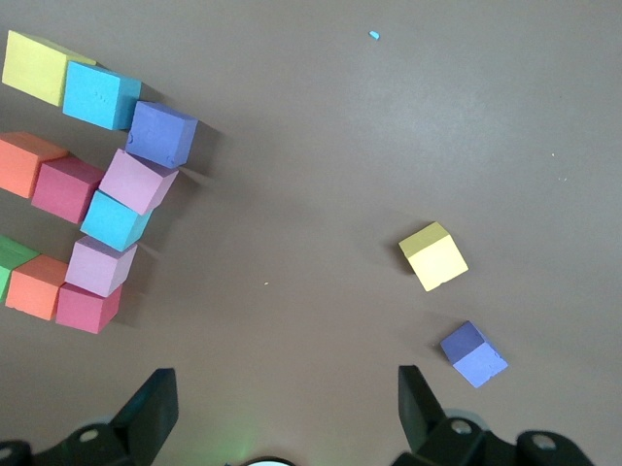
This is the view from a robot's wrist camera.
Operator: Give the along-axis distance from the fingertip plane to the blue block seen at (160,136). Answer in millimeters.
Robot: 300mm ahead.
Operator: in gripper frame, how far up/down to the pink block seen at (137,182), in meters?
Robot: Move 0.089m up.
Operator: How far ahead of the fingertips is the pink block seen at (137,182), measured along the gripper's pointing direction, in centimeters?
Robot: Approx. 31.1cm.
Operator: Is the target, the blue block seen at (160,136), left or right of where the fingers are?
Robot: Left, as far as I can tell.
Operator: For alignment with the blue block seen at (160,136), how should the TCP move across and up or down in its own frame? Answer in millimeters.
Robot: Move the gripper 167mm to the left and 143mm up.
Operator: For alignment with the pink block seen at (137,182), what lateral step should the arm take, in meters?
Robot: Estimate: 0.202m to the left.
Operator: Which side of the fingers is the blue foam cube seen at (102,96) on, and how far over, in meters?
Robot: Just about 0.229m to the left.
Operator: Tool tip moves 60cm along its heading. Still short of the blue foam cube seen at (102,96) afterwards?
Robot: No
